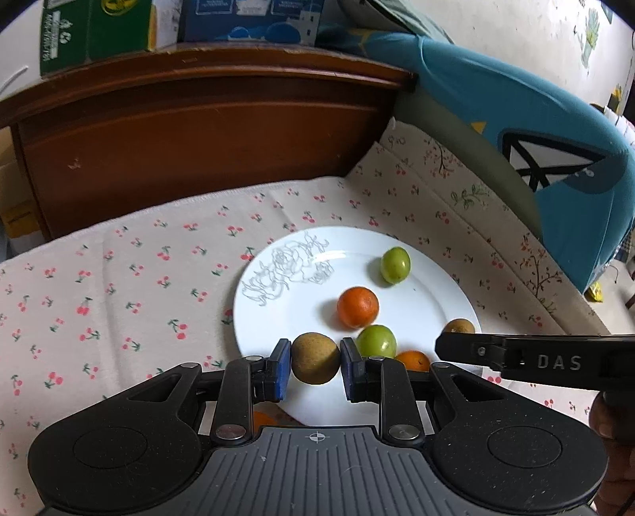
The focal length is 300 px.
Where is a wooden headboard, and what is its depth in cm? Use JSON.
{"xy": [118, 137], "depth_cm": 21.9}
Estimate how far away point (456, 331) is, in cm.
16.9
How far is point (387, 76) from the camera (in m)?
0.290
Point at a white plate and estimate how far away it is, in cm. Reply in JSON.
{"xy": [287, 293], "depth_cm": 23.3}
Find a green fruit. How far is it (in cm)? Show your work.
Pixel: (395, 260)
Opposite edges: (388, 251), (402, 280)
Size in pixels = √((402 − 388)² + (280 − 251)²) = 32 px
Physical size ≈ 2.9 cm
Distance = focal length × physical size / size in pixels = 300 × 2.9 / 32 = 27.2 cm
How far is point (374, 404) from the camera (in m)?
0.180
